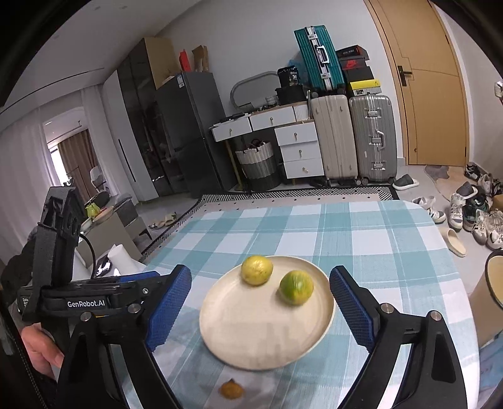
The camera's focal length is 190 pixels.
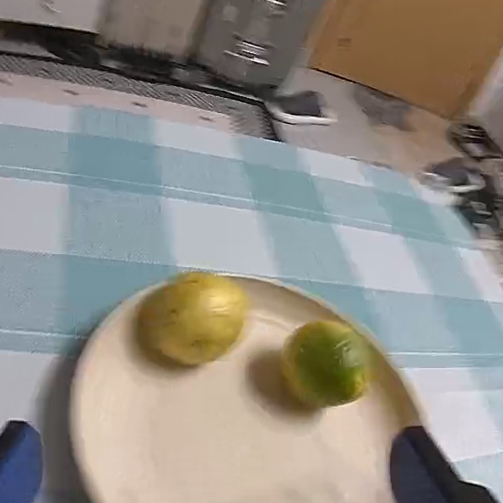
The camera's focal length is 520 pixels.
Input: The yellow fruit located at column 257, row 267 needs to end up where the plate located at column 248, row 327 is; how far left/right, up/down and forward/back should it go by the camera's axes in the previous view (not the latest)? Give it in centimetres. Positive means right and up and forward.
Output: [-1.2, -8.1, -4.3]
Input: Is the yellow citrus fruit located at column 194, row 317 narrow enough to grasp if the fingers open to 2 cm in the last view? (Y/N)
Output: N.
